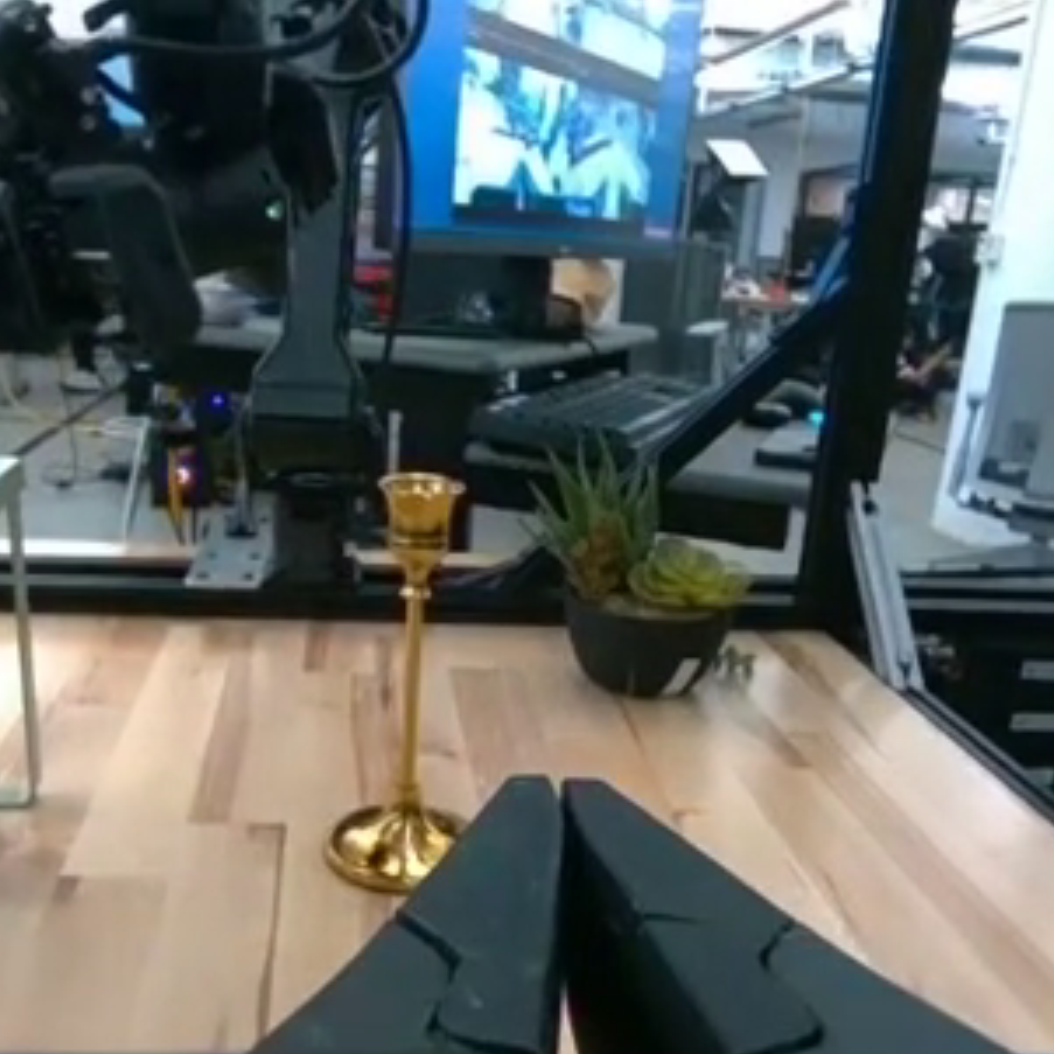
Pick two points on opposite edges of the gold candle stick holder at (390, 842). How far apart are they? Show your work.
Physical size: about 15.3 cm
Edges: (387, 892), (448, 476)
Size in pixels = sqrt((448 - 387)^2 + (892 - 476)^2) = 420 px
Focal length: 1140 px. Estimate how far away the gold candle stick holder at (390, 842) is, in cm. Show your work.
Depth = focal length * physical size / size in pixels = 1140 * 15.3 / 420 = 41.5 cm
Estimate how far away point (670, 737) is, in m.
0.547
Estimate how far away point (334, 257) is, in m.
0.648
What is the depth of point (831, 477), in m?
0.684
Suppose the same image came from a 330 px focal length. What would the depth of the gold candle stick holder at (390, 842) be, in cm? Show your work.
Depth = focal length * physical size / size in pixels = 330 * 15.3 / 420 = 12.0 cm
